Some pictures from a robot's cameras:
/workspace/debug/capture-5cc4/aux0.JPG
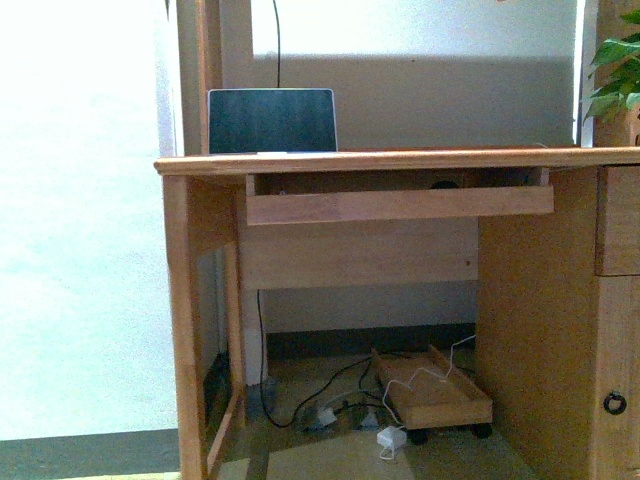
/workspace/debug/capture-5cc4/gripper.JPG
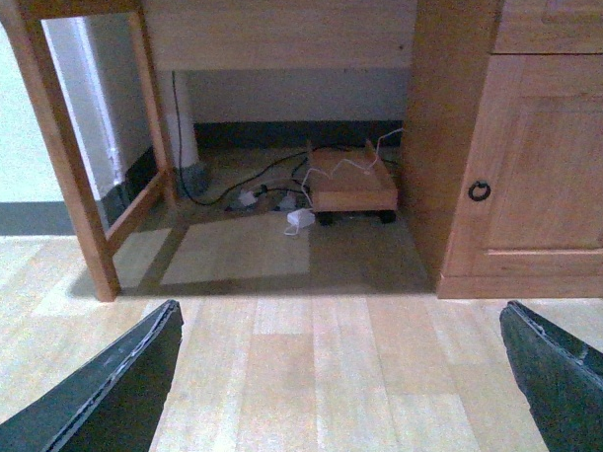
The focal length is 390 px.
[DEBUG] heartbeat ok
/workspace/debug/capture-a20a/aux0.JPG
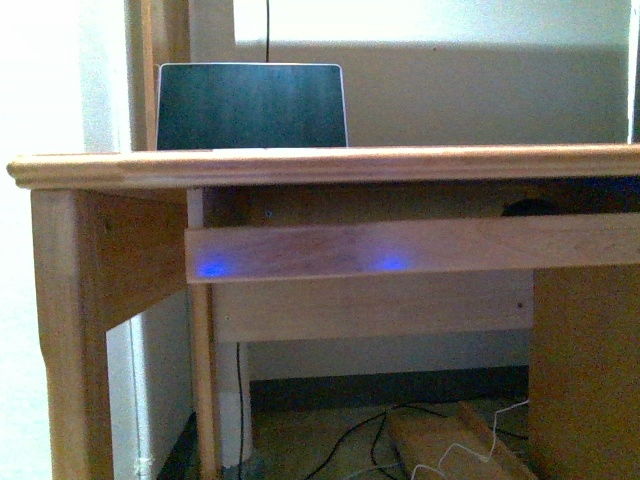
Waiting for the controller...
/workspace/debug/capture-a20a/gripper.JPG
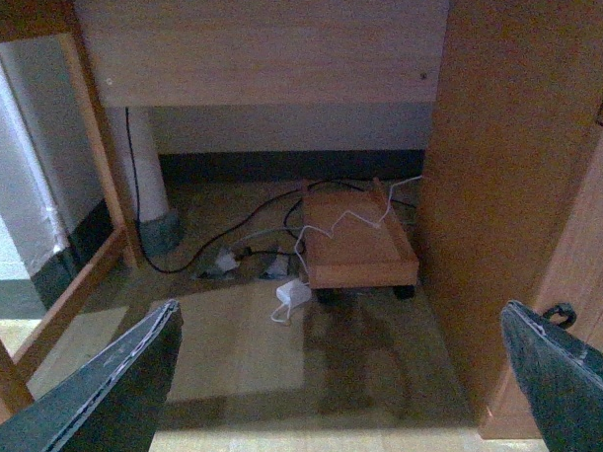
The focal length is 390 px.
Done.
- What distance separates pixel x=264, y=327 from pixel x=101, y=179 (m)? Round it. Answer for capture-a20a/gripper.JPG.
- approx. 0.54 m
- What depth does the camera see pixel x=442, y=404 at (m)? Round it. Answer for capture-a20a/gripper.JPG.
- approx. 0.68 m
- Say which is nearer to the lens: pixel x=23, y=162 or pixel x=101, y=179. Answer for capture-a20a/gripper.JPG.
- pixel x=23, y=162
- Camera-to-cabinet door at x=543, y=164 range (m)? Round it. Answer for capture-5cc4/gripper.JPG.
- approx. 0.73 m
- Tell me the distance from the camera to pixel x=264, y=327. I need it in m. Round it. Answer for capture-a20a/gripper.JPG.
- approx. 0.84 m
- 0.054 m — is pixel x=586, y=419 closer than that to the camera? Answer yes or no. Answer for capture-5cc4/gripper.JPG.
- no
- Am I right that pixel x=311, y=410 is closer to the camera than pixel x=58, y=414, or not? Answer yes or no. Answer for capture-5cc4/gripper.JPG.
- no
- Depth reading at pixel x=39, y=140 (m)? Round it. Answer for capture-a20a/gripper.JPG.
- approx. 0.85 m
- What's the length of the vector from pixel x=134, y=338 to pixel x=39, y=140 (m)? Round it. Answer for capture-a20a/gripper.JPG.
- approx. 0.95 m
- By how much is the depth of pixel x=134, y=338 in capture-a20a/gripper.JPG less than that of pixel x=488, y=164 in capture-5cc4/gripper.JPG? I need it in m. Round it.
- 0.65 m
